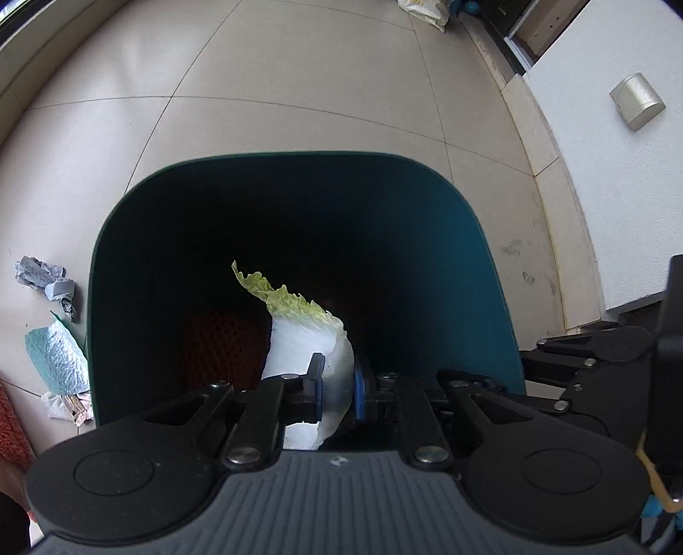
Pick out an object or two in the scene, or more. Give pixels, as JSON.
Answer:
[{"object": "plain white wall", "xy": [631, 179]}, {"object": "fuzzy orange slipper", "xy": [12, 427]}]

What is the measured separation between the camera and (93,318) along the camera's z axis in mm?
113

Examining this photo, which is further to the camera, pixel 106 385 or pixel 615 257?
pixel 615 257

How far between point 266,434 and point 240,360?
199 millimetres

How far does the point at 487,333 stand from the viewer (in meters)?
0.18

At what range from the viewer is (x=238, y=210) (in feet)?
0.63

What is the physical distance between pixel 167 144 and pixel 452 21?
1231 millimetres

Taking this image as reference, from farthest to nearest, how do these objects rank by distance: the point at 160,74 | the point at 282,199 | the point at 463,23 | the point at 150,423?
the point at 463,23
the point at 160,74
the point at 282,199
the point at 150,423

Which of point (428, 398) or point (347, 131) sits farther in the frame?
point (347, 131)

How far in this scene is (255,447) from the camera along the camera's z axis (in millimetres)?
61

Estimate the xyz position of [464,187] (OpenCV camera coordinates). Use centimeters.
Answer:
(22.8, -18.5, 56.5)

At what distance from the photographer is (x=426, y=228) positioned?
0.21 metres

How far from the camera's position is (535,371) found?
16.2 centimetres

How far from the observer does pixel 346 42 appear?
650 millimetres

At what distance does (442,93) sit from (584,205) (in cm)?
43.0

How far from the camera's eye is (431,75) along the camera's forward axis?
68.7 centimetres

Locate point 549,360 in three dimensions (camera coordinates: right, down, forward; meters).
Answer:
(0.117, 0.044, 0.152)

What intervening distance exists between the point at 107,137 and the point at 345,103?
467mm
